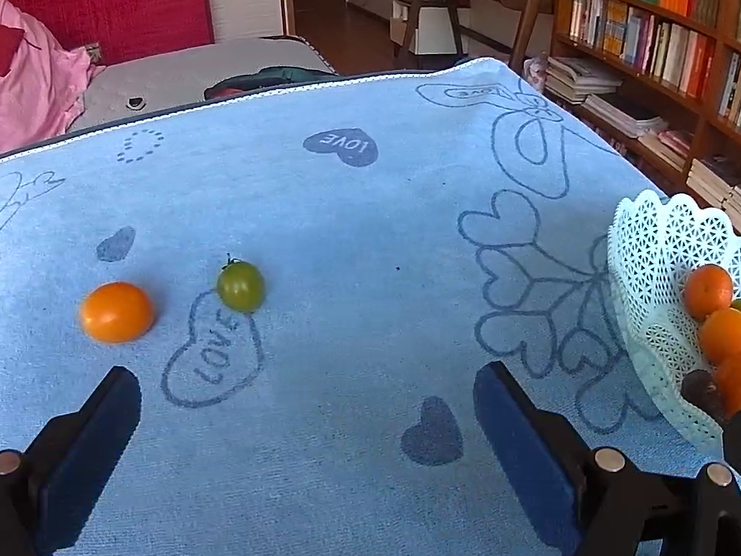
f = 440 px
I need the blue towel at (312,217) at the orange tomato at (116,312). Do I move it left or right in the picture?
Left.
Moving the basket at (664,239) horizontally to reach the blue towel at (312,217): right or left?
Left.
Is the basket at (664,239) positioned on the right or on the left of the green tomato at (241,283), as seen in the image?
Right.
